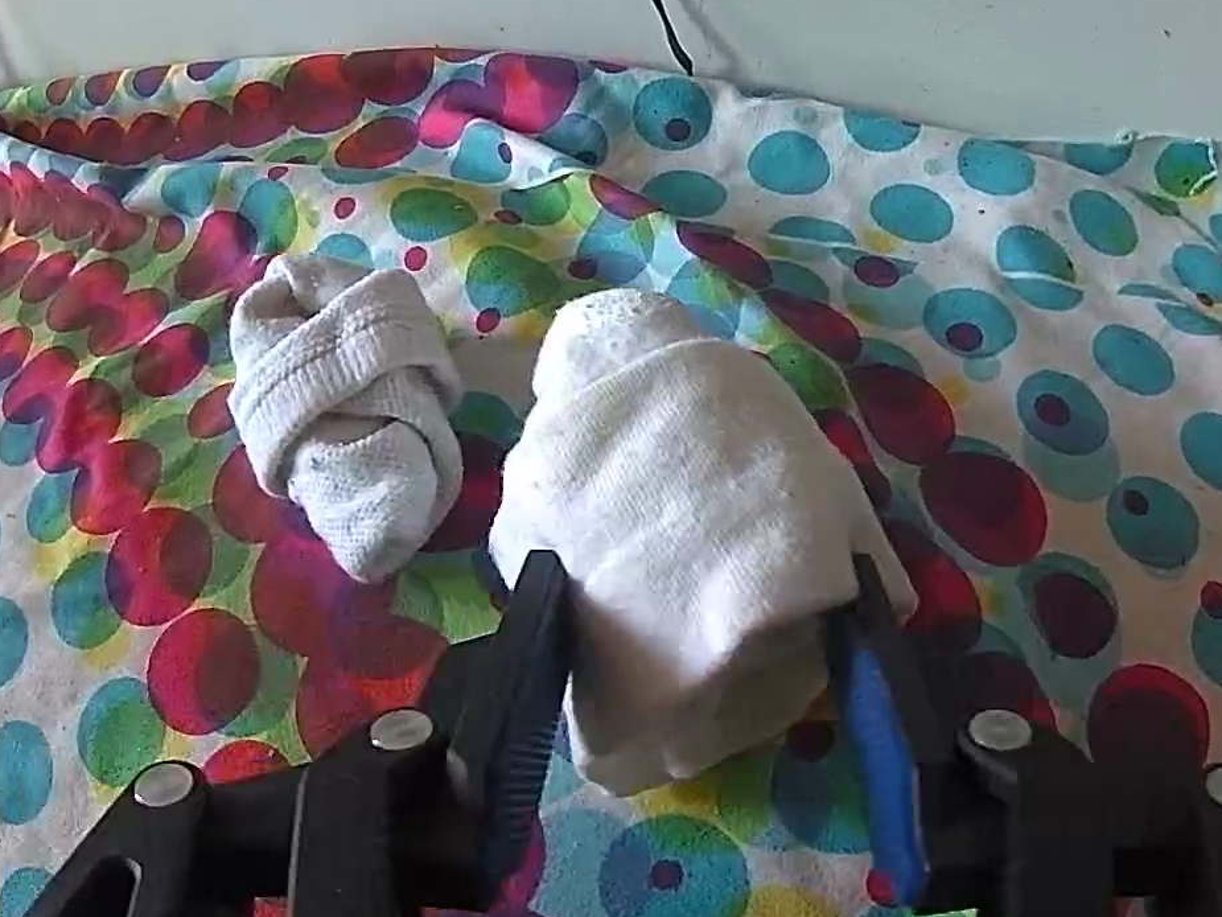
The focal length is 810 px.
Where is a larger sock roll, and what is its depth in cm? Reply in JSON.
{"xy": [686, 515], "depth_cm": 10.7}
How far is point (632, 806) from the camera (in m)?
0.125
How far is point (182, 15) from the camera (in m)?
0.255
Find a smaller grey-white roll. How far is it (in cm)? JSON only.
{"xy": [349, 398], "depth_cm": 14.4}
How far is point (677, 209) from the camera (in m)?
0.226
